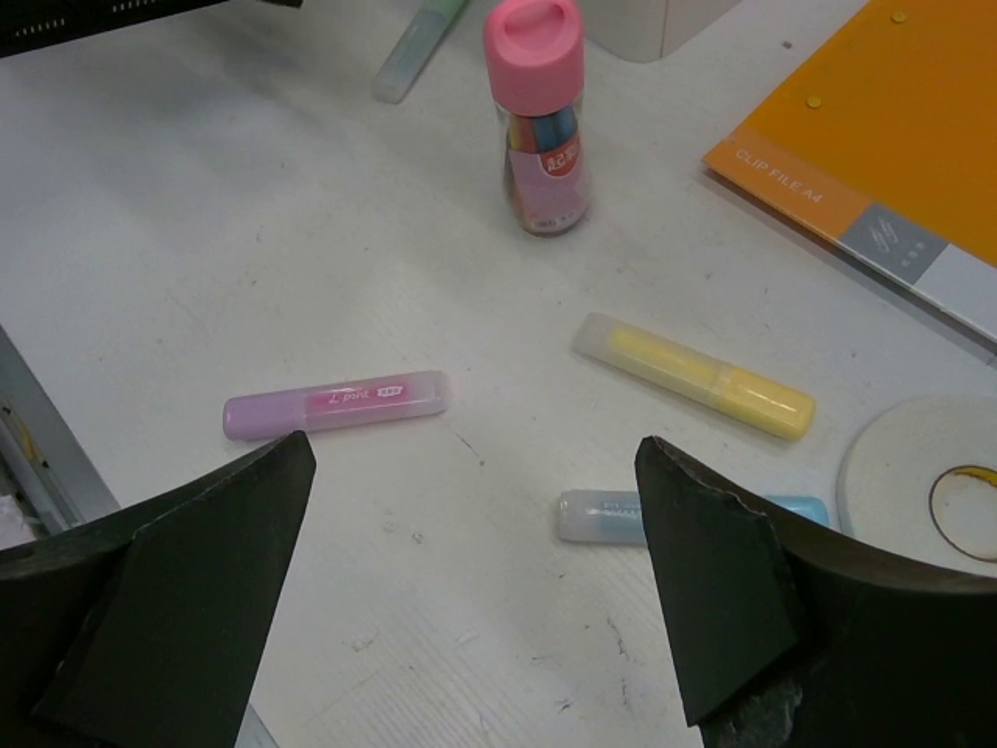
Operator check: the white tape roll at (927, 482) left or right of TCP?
right
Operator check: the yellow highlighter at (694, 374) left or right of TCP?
right
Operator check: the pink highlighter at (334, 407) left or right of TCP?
left
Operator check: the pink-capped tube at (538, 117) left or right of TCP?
right
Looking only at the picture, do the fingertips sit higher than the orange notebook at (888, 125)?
no
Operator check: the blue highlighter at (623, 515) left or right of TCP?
right
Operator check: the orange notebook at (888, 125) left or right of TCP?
right
